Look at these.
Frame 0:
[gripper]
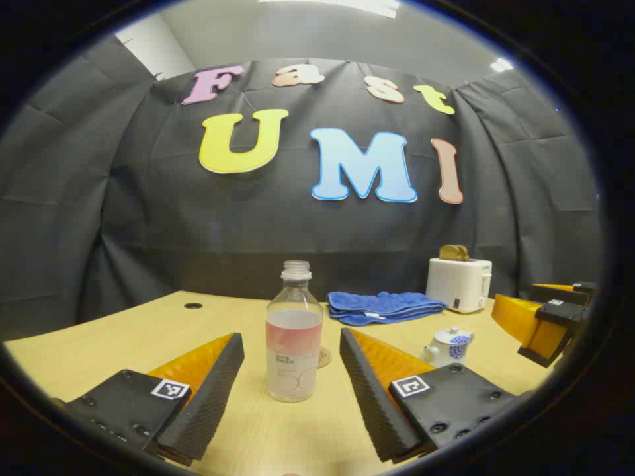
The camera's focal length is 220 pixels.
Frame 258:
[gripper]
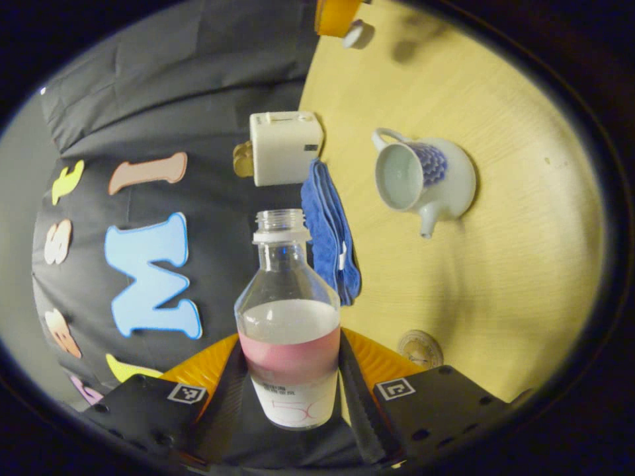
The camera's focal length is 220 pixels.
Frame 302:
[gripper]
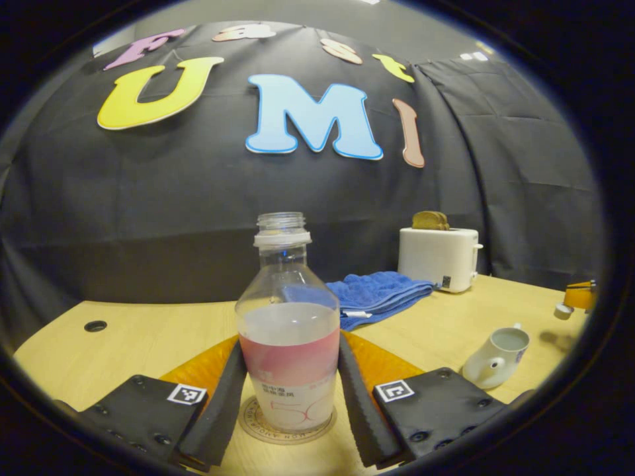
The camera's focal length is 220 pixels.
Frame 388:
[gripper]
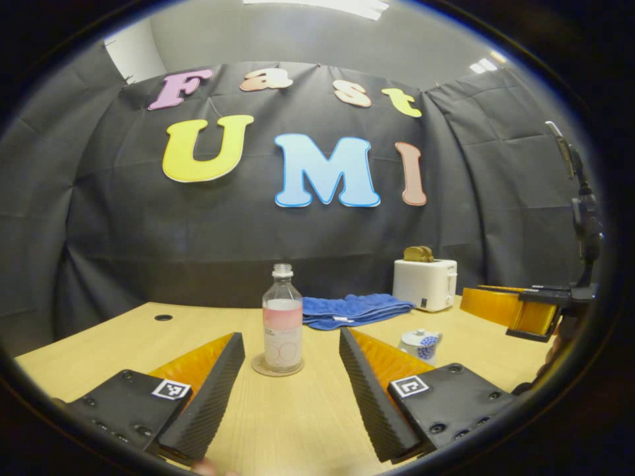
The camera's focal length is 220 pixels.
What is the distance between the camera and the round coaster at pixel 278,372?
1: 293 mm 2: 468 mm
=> 1
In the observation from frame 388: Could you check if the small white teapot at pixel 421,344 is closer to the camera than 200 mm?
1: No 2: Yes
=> 1
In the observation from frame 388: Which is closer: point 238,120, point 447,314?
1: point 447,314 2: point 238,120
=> 1
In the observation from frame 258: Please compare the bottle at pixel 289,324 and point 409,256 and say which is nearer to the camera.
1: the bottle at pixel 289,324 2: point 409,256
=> 1
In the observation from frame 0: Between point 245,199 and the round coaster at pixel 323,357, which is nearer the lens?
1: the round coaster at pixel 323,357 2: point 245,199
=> 1
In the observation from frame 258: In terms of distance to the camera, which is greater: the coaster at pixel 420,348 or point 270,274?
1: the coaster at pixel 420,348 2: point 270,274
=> 1
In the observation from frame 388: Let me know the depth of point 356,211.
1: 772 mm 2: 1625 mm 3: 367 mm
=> 1
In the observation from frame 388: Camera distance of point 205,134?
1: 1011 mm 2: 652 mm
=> 2
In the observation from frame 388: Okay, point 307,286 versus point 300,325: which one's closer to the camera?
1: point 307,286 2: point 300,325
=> 2
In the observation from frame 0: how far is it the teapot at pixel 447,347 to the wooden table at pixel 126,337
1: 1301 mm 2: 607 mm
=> 2
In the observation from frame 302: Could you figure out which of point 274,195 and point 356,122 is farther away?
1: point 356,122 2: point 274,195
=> 1
